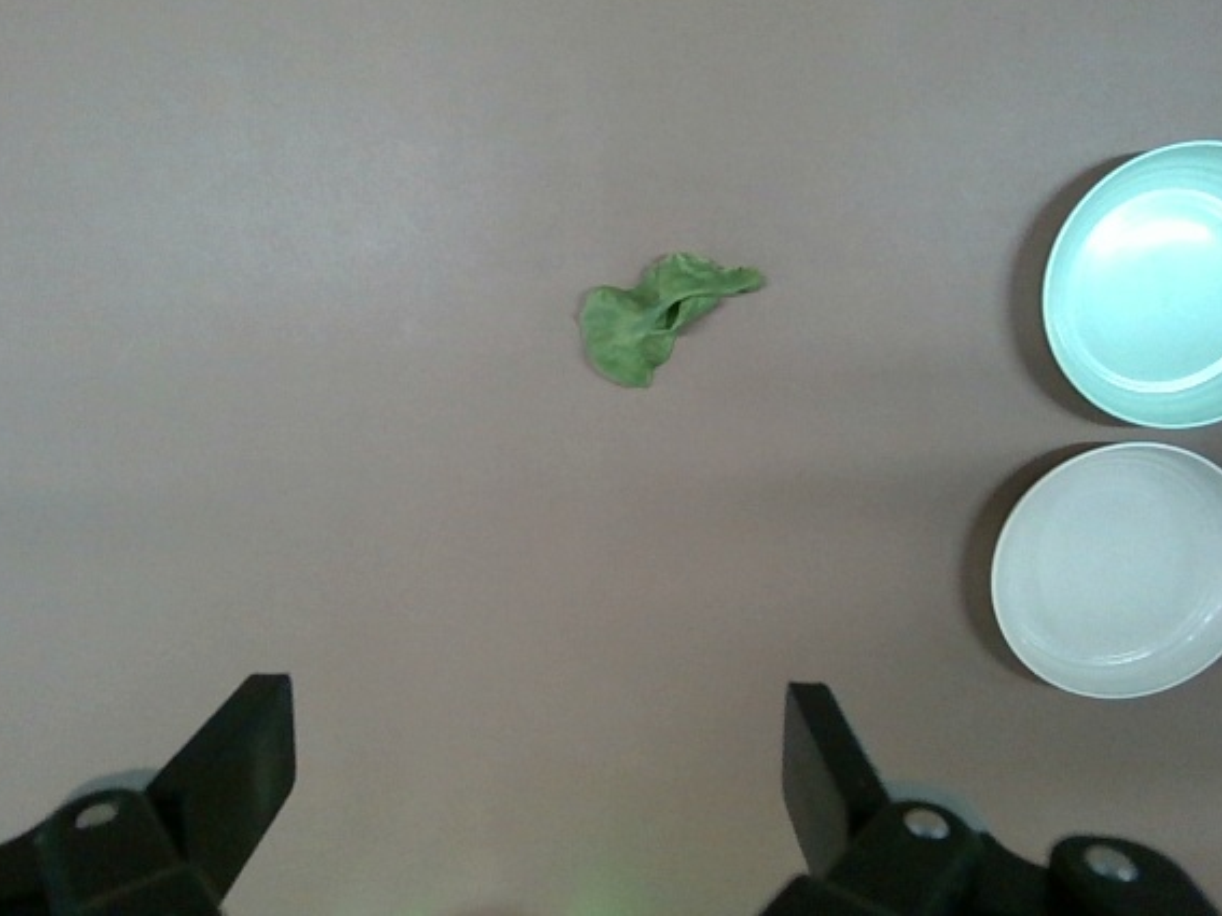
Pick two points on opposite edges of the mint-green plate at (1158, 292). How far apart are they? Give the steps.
Real size ≈ 19.3 cm
Edge pixels: (1159, 149), (1159, 425)
Size in the image = 425 − 149 = 276 px
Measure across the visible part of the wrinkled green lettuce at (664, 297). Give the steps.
Real size ≈ 11.2 cm
Edge pixels: (590, 362), (708, 260)
Size in the image = √((708 − 590)² + (362 − 260)²) = 156 px
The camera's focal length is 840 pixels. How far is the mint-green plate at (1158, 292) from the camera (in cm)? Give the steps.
Distance from the camera = focal length × real size / size in the image = 840 × 19.3 / 276 = 58.7 cm
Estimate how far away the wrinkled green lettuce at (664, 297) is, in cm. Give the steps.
Distance from the camera = focal length × real size / size in the image = 840 × 11.2 / 156 = 60.3 cm
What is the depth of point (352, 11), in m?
0.585
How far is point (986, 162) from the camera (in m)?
0.591
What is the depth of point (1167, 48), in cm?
57.5
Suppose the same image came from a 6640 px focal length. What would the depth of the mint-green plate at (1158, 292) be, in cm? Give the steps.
Distance from the camera = focal length × real size / size in the image = 6640 × 19.3 / 276 = 464.3 cm
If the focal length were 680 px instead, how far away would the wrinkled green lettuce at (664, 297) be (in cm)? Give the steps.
Distance from the camera = focal length × real size / size in the image = 680 × 11.2 / 156 = 48.8 cm
